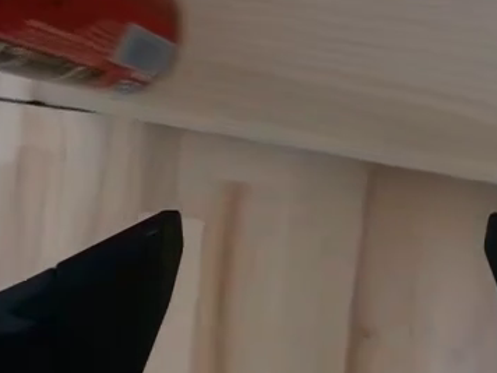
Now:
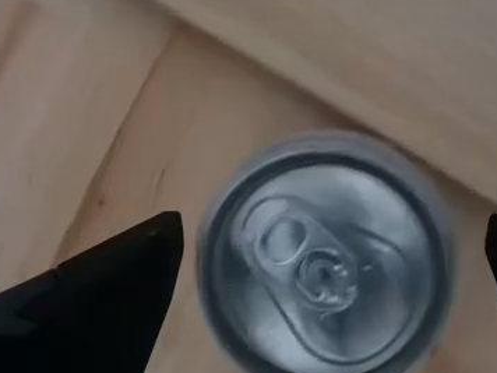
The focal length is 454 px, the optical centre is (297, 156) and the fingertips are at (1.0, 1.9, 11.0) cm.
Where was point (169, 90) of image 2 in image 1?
[390, 229]
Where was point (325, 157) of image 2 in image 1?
out of view
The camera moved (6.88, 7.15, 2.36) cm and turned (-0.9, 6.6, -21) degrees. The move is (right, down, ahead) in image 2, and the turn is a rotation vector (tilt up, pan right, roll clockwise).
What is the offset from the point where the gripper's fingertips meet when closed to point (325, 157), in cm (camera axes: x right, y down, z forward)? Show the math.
Same point in image 1: out of view, so can't triangulate
Depth ≈ 9.0 cm
Right of the camera = (x − centre x) × depth / focal length = (325 − 297) × 9.0 / 454 = 0.6 cm
Down from the camera = (y − centre y) × depth / focal length = (157 − 156) × 9.0 / 454 = 0.0 cm
From the fingertips = (right, down, depth) − fingertips = (0.6, 0.0, 9.0) − (1.0, 1.9, 11.0) = (-0.4, -1.9, -2.0) cm
Between the fingers? no
